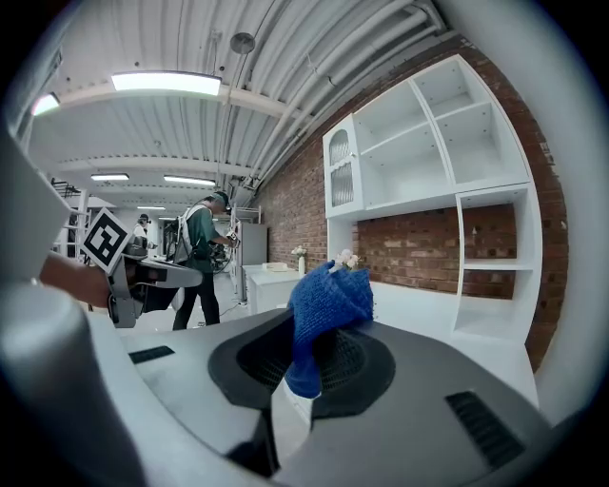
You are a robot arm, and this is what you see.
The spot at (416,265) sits 72.8 cm from the camera.
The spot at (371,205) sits 73.2 cm from the camera.
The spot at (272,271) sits 181.1 cm from the camera.
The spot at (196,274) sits 20.6 cm from the camera.
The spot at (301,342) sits 8.3 cm from the camera.
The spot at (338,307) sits 7.0 cm from the camera.
